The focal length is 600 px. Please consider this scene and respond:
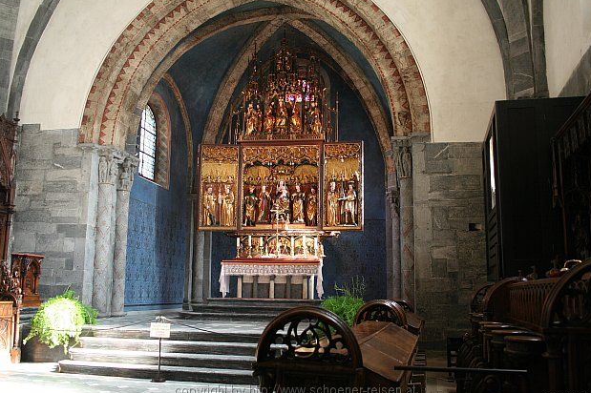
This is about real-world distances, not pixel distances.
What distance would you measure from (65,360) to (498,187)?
6996mm

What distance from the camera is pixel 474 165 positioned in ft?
36.0

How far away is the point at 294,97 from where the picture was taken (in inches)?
596

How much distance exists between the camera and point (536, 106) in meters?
8.36

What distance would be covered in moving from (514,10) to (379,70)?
9.14 ft

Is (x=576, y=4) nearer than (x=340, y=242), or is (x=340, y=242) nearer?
(x=576, y=4)

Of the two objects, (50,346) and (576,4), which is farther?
(50,346)

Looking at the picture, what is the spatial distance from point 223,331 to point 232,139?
35.9 feet

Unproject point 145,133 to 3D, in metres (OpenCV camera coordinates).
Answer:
(-4.39, -1.86, 17.59)

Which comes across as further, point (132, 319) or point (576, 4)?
point (132, 319)

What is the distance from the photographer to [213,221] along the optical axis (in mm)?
14376

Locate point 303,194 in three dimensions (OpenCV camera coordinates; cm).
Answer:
(19, -6, 1470)

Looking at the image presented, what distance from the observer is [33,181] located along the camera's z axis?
42.2 ft

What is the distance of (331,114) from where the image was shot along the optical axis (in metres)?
19.8

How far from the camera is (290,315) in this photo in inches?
118

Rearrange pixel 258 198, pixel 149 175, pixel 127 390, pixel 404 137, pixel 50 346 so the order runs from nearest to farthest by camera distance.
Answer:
1. pixel 127 390
2. pixel 50 346
3. pixel 404 137
4. pixel 258 198
5. pixel 149 175

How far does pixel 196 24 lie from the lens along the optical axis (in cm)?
1367

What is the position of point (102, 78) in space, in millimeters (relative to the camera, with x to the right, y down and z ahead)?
(-4206, -2572, 13110)

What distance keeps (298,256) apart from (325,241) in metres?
5.42

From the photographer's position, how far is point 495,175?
8.88 metres

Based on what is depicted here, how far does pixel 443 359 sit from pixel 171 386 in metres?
4.60

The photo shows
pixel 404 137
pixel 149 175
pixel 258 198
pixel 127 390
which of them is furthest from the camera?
pixel 149 175

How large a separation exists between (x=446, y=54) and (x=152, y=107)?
961 centimetres
